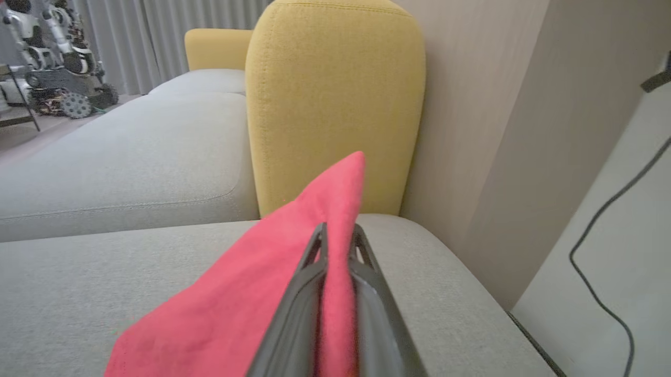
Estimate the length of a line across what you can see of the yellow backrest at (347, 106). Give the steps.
Real size ≈ 29.9 cm
Endpoints: (247, 108), (421, 106)
Size in the image = √((421 − 247)² + (108 − 106)²) = 174 px
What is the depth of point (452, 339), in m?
0.244
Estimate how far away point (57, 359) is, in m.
0.192
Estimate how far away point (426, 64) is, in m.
0.470
